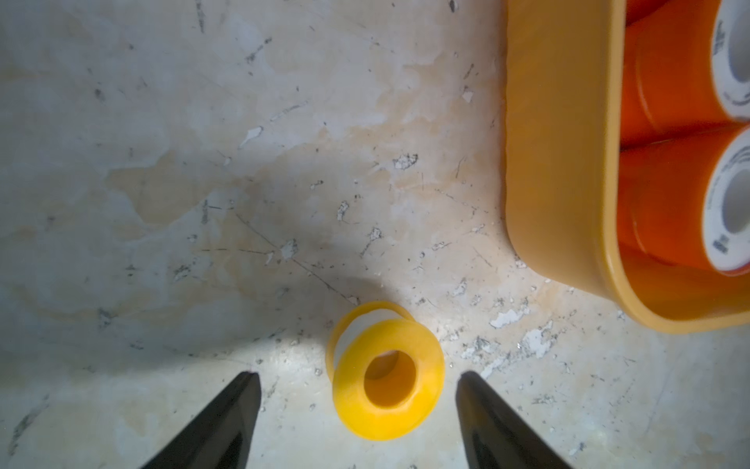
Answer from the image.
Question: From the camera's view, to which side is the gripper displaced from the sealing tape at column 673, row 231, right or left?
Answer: left

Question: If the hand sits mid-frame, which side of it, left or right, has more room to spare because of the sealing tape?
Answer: left

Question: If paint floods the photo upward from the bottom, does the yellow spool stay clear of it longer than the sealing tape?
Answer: no

